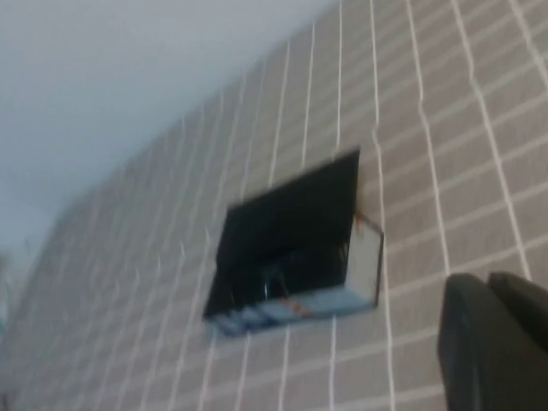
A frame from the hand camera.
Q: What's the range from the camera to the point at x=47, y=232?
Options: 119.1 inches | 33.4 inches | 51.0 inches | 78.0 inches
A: 51.0 inches
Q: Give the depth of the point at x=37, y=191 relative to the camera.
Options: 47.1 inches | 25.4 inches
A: 47.1 inches
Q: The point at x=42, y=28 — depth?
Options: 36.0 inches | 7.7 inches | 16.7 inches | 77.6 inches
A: 36.0 inches
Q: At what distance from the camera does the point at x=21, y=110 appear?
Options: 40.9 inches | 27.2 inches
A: 40.9 inches
